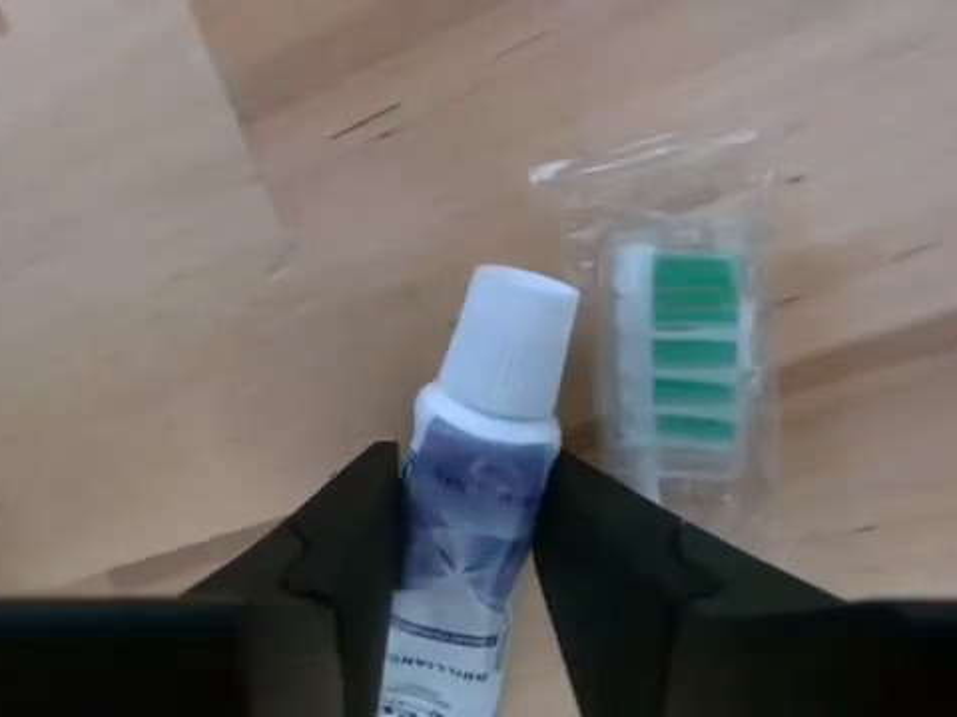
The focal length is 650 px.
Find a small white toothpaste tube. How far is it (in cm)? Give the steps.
Position in the image: (487, 429)
Endpoints: (404, 485), (536, 506)
Size in pixels = sqrt((536 - 404)^2 + (506 - 485)^2) = 134 px
Real size ≈ 1.9 cm
Depth = focal length * real size / size in pixels = 650 * 1.9 / 134 = 9.2 cm
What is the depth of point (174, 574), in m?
0.127
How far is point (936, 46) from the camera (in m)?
0.090
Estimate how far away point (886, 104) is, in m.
0.093
